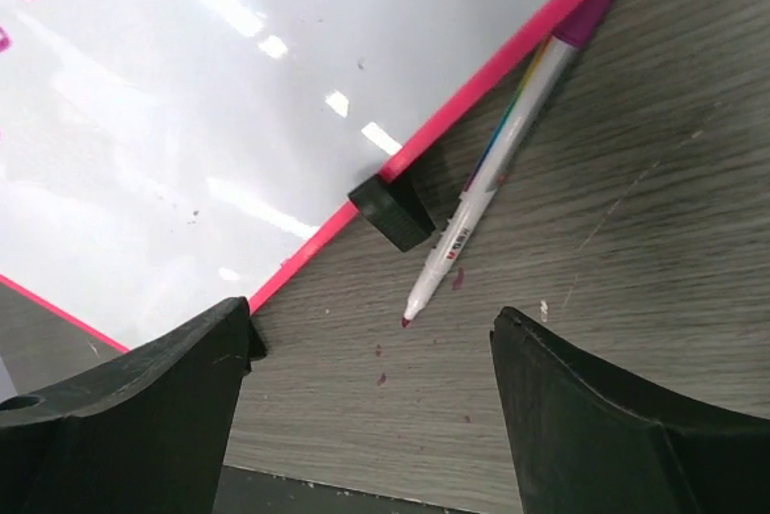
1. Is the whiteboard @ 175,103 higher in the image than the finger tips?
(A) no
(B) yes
B
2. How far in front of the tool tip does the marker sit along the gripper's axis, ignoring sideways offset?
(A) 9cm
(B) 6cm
B
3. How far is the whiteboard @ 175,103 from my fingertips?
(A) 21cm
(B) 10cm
B
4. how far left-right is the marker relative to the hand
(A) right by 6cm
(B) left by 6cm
A
